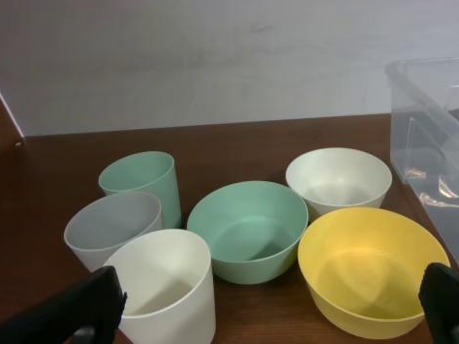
Q1. On which side, left or right, of the fingers is the white cup at <120, 217>?
A1. My answer: left.

Q2. If the hand keeps moving straight where it points, how far until the fingertips are level with the white cup at <120, 217>?
A2. Roughly 17.7 centimeters ahead of the tips.

Q3. Robot self-check: advance 40 centimeters in gripper direction; still short of the yellow bowl at <367, 251>? Reply YES or NO.
A3. NO.

Q4. How far is the white bowl at <339, 177> from the end effector fingertips?
A4. About 33.4 centimeters straight-line.

Q5. Give the horizontal offset in the image from the fingertips to the yellow bowl at <367, 251>.
A5. It's 9.3 centimeters to the right.

